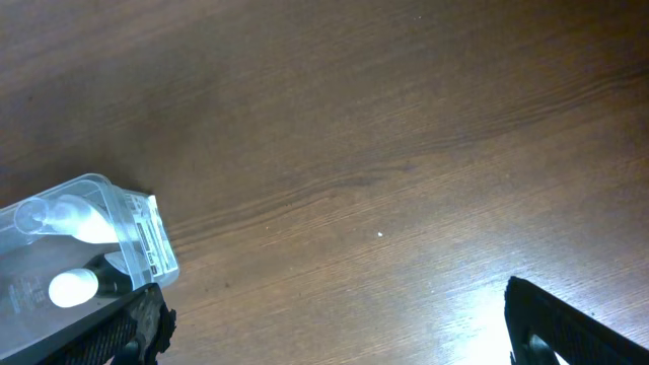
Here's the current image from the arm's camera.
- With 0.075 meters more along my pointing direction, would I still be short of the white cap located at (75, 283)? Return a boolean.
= true
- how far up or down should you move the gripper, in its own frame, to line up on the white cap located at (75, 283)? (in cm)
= 12.8 down
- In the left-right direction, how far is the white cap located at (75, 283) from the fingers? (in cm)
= 21.5 left
